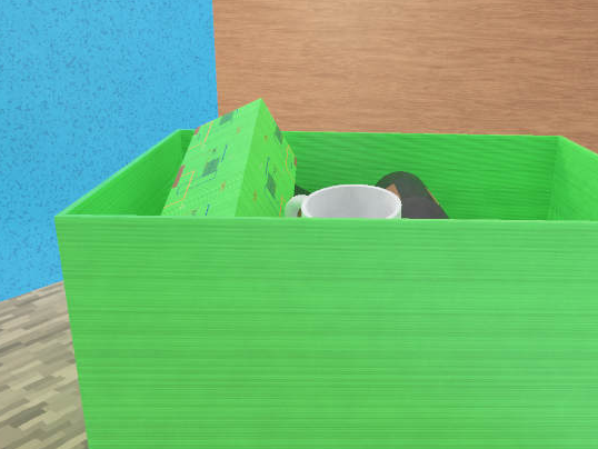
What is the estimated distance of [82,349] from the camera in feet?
1.294

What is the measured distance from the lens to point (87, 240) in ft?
1.219

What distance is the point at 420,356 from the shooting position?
38.5 centimetres

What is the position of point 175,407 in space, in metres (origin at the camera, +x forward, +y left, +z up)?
(0.405, 0.080, -0.119)

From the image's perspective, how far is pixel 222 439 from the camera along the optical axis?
0.411 m

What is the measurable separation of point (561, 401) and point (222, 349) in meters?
0.223

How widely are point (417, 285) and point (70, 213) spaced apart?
0.211 meters

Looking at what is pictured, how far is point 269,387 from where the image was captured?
15.63 inches

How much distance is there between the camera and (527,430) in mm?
399

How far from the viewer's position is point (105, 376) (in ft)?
1.312

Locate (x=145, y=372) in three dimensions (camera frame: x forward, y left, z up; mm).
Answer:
(398, 97, -94)

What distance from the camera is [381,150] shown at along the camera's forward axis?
643mm

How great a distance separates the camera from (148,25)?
1.064 m

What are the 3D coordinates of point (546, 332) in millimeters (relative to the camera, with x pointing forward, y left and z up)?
(376, -155, -68)

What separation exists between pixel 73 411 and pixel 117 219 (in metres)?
0.272
